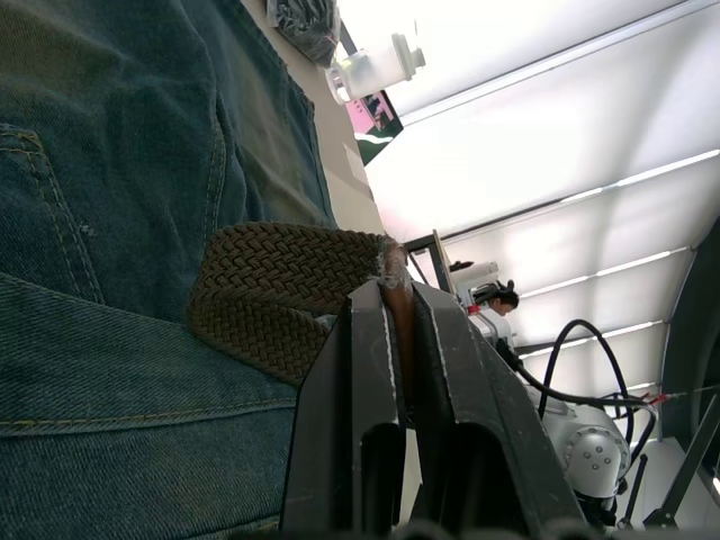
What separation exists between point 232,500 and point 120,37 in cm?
21.3

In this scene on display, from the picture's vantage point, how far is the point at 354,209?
2.053 ft

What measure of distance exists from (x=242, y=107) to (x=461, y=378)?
324 millimetres

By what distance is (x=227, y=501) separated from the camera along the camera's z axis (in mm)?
165

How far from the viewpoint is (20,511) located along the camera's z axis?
11.3cm

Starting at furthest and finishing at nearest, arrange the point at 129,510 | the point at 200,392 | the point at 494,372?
the point at 200,392, the point at 129,510, the point at 494,372

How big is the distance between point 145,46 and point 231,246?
0.145 meters

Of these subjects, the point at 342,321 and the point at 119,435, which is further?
the point at 119,435

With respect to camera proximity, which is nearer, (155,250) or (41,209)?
(41,209)

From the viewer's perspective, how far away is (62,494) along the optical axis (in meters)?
0.122

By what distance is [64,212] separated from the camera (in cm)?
16.0

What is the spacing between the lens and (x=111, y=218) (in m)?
0.180

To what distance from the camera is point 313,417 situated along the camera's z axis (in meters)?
0.064

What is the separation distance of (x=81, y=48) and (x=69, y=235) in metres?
0.088

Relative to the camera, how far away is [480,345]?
72 millimetres

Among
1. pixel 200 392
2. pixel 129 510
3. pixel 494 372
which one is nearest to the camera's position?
pixel 494 372

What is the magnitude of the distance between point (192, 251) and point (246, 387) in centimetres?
7.5

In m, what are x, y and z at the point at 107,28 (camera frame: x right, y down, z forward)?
(-0.115, -0.109, 0.207)

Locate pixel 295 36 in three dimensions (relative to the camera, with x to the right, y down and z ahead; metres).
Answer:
(-0.073, -0.278, 0.545)

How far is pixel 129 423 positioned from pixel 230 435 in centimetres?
4.3

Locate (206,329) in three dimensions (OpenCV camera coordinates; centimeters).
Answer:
(-5.8, 2.6, 17.4)

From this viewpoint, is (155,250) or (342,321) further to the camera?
(155,250)

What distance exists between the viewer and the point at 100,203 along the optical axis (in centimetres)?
17.6
